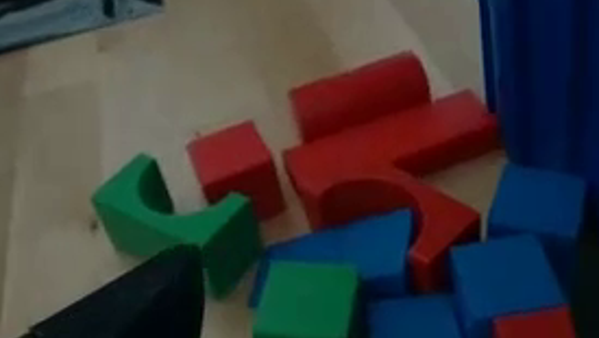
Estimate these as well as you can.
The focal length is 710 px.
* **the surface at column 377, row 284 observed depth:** 9.3 in.
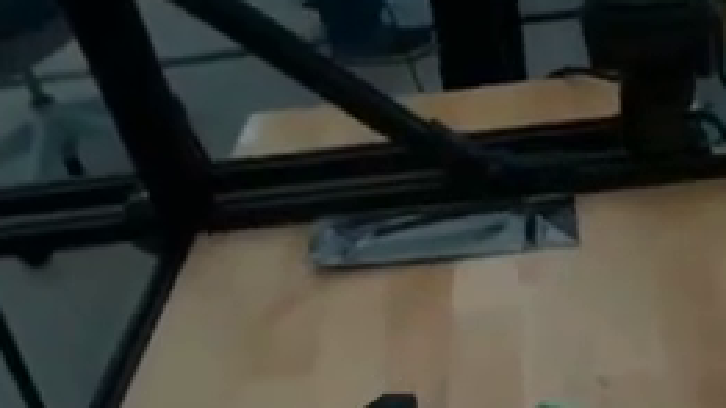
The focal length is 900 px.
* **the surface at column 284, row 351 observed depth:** 23.0 in.
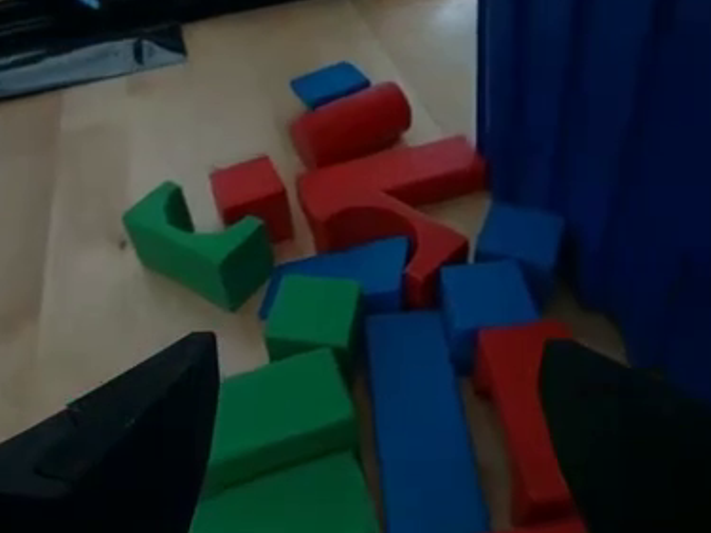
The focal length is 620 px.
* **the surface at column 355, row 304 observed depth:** 8.8 in.
